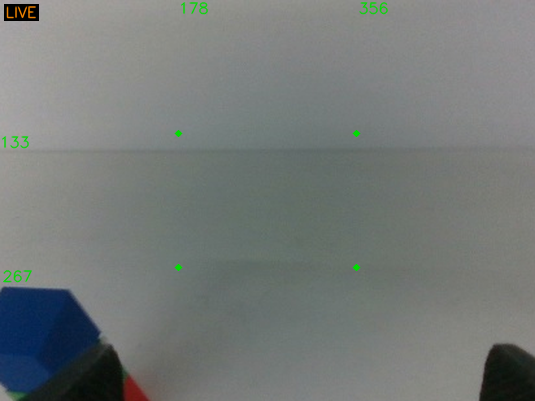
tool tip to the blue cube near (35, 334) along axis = 21 cm.
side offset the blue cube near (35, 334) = Left 15 cm.
